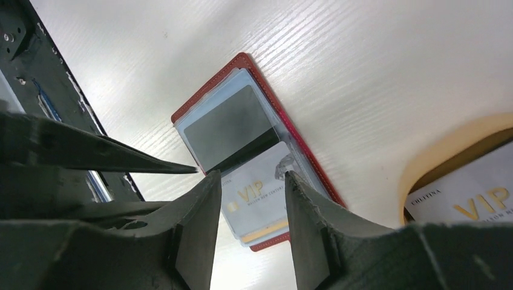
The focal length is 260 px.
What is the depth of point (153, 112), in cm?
27.4
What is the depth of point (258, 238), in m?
0.230
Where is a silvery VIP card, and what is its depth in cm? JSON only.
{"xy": [253, 208], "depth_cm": 22.6}
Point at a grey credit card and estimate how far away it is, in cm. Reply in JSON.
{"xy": [230, 135], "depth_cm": 23.0}
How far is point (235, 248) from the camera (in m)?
0.270
